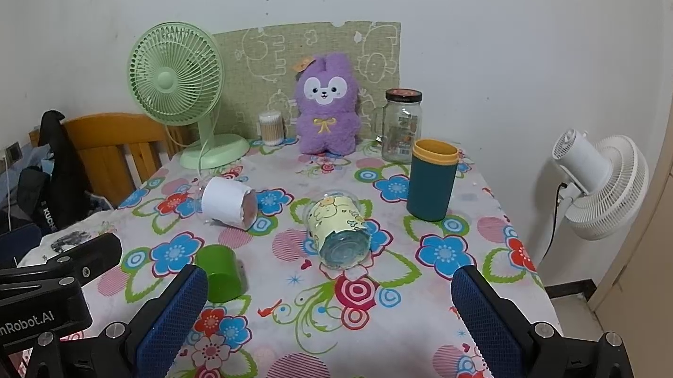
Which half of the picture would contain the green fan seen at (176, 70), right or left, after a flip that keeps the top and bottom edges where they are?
Right.
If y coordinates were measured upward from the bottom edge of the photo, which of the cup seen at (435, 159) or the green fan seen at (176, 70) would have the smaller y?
The cup.
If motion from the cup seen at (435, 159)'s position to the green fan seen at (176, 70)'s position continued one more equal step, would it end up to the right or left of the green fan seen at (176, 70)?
Left.
